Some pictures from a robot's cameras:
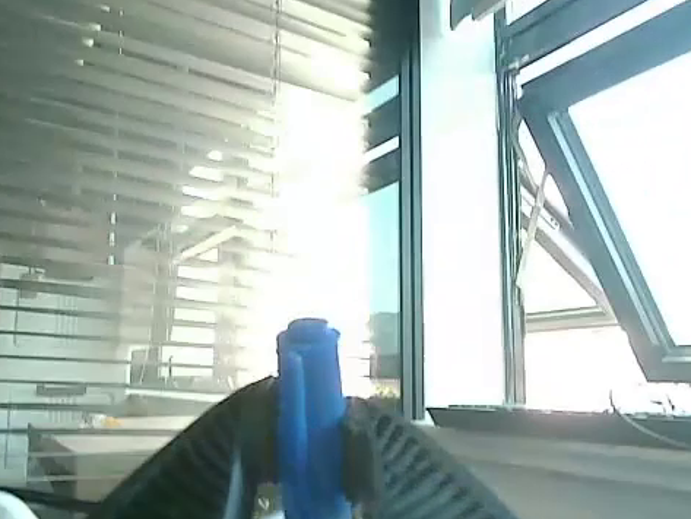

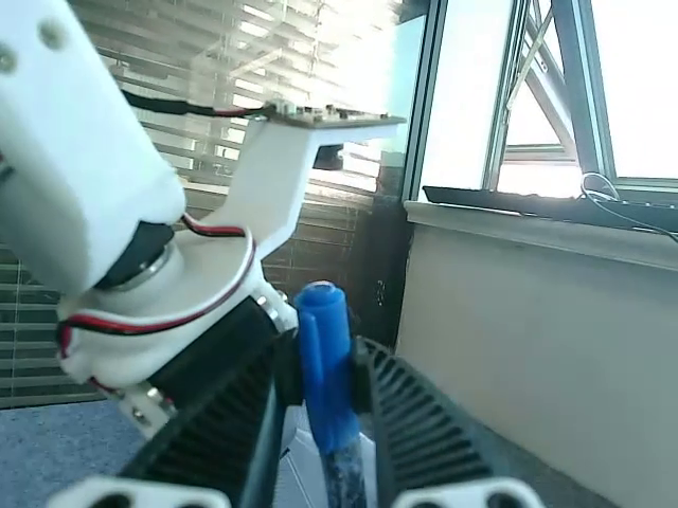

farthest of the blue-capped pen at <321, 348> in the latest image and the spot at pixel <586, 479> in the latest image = The spot at pixel <586, 479> in the latest image
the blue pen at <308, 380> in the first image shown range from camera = 12.0cm
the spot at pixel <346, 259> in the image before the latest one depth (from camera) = 82.6cm
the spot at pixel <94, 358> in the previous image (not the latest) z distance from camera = 66.6cm
